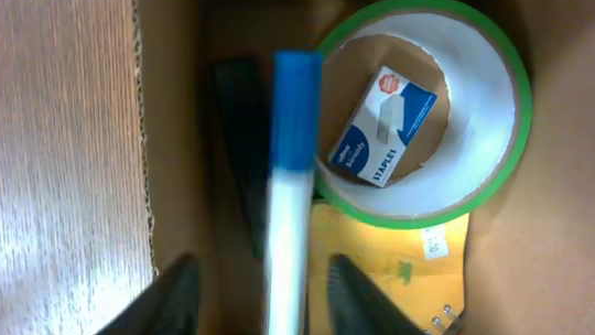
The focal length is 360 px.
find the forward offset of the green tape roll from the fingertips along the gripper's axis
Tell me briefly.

6.5 cm along the approach axis.

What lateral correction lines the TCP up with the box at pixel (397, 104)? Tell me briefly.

Should be 6.2 cm to the right.

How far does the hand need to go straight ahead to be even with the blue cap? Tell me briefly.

Roughly 2.9 cm ahead of the tips.

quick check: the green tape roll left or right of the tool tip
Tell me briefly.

Right for the green tape roll.

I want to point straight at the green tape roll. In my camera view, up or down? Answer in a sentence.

Go up.

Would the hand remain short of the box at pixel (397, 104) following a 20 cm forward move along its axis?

no

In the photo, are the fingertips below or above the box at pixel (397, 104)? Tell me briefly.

The fingertips appear below the box at pixel (397, 104) in the photo.

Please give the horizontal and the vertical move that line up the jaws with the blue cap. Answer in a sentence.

The offset is 0.9 cm to the right and 4.7 cm up.

